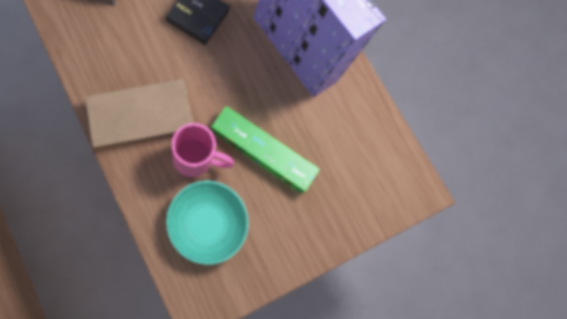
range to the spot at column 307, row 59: 112.7 centimeters
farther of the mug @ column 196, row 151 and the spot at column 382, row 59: The spot at column 382, row 59
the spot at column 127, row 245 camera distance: 174.1 centimeters
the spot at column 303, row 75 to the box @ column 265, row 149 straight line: 15.5 centimeters
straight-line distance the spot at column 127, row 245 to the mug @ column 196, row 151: 67.4 centimeters
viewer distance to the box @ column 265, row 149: 114.5 centimeters
